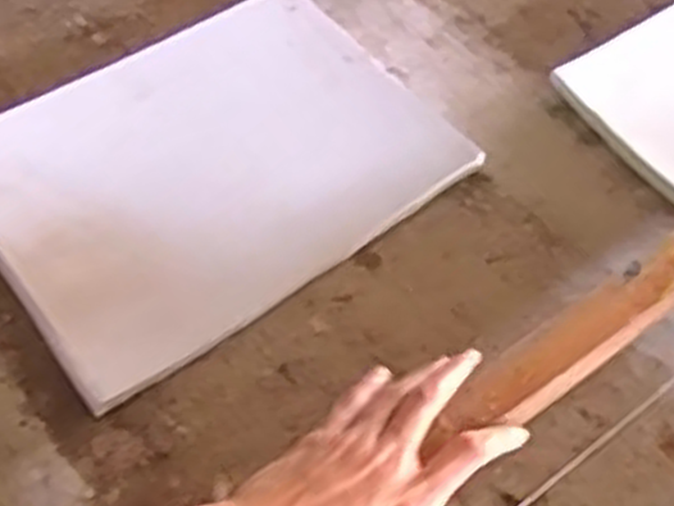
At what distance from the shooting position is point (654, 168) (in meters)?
0.651

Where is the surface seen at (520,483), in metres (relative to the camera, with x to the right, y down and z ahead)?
(0.095, 0.118, 0.525)

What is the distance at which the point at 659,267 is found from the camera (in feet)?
1.771

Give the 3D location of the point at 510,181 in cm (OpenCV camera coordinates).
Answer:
(11.0, -4.6, 63.6)

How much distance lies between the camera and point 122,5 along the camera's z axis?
707 mm

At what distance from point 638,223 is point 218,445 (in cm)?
29.5

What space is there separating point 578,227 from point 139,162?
274mm

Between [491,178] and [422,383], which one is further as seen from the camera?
[491,178]

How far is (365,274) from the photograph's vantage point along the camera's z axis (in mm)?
589

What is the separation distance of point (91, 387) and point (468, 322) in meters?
0.211

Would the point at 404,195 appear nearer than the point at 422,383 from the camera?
No

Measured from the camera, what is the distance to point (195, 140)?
62.3cm

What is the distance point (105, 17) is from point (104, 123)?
0.372 ft

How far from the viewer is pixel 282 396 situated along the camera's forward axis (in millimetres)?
546

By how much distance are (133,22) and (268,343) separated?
0.886 feet

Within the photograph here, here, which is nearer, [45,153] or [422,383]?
[422,383]

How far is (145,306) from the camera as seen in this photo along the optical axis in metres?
0.562

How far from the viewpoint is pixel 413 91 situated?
2.200 feet

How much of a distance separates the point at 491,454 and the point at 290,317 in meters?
0.149

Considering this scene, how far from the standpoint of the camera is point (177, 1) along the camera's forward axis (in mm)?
709

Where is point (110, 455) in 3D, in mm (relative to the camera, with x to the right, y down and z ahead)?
(-115, 102, 524)
